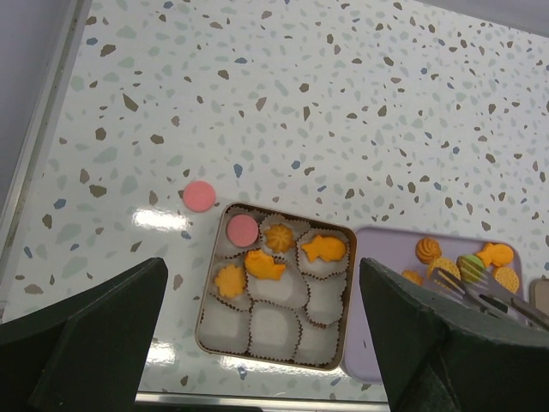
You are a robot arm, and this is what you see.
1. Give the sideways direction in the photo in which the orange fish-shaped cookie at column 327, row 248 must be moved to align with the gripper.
left
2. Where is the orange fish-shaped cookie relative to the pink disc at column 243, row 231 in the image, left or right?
right
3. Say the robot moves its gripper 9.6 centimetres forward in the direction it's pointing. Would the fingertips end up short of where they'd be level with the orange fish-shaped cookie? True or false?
true
